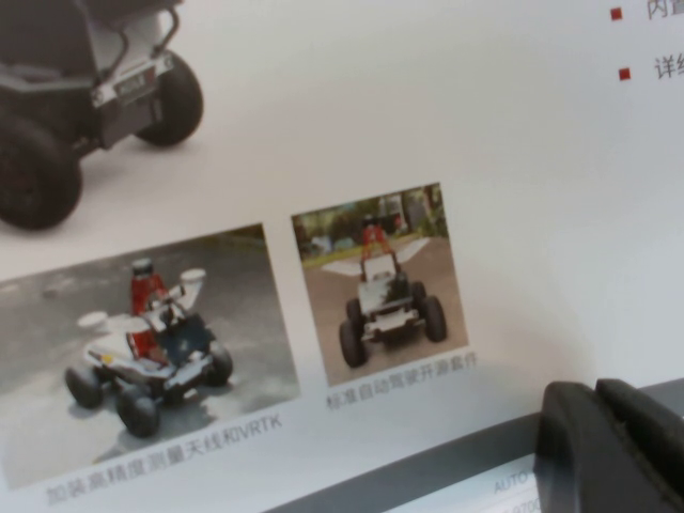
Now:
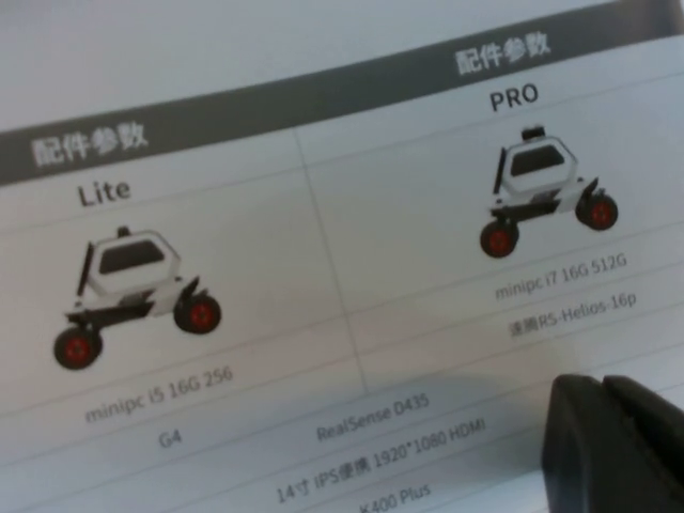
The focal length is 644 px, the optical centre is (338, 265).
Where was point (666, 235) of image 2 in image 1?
out of view
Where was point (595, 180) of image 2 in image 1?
out of view
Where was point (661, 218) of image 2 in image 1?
out of view
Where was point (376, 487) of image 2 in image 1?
out of view
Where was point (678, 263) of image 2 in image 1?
out of view
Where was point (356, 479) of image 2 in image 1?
out of view
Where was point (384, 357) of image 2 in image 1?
out of view
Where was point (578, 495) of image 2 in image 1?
on the gripper
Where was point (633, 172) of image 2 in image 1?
out of view
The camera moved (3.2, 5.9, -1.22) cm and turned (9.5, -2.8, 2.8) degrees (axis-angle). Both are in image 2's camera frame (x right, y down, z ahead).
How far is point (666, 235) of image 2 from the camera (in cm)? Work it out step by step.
Same point in image 1: out of view, so can't triangulate
Estimated depth ≈ 13.0 cm
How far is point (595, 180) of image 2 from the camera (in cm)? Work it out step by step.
Same point in image 1: out of view, so can't triangulate
Estimated depth ≈ 12.9 cm
